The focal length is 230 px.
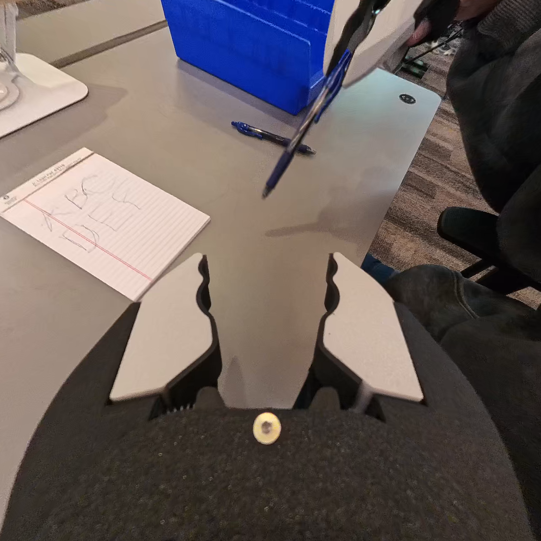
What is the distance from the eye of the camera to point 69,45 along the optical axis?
1.346ft

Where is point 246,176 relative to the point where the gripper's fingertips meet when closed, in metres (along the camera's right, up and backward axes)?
(-0.033, 0.123, -0.179)

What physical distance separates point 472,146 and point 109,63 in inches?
23.29

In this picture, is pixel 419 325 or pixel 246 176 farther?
pixel 246 176

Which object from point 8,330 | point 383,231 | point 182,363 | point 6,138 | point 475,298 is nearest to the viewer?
point 182,363

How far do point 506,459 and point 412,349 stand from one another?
0.028 metres

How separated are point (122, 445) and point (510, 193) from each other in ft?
1.427

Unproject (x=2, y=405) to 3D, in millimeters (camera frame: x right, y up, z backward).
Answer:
(-215, -108, -182)

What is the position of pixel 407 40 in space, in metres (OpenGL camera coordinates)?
(0.112, 0.188, -0.185)

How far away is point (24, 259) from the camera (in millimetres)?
235

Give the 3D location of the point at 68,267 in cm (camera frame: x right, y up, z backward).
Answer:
(-21.0, 0.3, -23.6)

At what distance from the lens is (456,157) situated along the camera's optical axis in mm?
1612

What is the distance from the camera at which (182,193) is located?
0.971ft

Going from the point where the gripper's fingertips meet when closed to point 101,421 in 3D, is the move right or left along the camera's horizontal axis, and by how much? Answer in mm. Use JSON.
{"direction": "left", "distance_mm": 39}

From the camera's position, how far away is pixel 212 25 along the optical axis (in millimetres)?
352

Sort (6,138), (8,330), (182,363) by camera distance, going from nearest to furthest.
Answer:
(182,363) → (8,330) → (6,138)

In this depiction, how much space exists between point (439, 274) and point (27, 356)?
1.790ft

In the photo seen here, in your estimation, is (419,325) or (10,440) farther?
(10,440)

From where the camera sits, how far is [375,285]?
98 mm

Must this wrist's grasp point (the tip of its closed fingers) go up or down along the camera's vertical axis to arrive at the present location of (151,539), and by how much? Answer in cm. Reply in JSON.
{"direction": "down", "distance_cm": 5.2}

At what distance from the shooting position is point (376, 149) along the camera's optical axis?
0.385 m

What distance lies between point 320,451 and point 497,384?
24.4 cm

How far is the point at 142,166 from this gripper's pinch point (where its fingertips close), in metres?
0.272

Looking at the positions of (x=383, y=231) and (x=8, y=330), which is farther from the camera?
(x=383, y=231)

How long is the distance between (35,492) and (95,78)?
0.552 m

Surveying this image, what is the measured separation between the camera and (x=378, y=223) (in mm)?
313

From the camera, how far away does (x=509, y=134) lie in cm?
25.5
